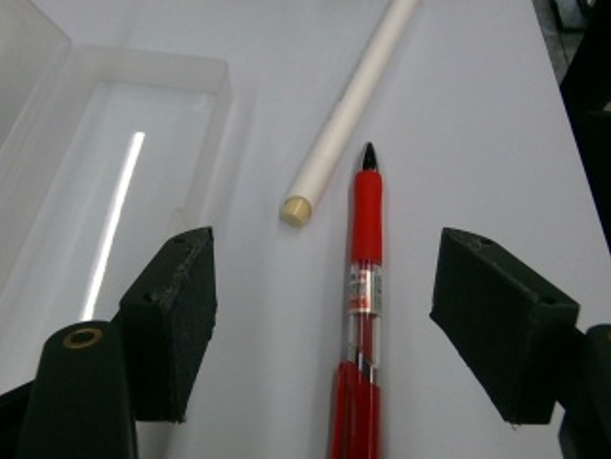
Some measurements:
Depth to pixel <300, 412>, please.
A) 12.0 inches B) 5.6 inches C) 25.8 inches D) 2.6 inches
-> B
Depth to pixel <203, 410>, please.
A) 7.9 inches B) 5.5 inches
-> B
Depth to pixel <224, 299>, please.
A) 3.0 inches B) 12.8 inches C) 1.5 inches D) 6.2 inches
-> D
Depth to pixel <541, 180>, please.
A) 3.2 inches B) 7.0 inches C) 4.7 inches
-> B
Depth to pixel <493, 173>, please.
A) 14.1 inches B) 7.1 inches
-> B
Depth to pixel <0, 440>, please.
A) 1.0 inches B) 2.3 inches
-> B
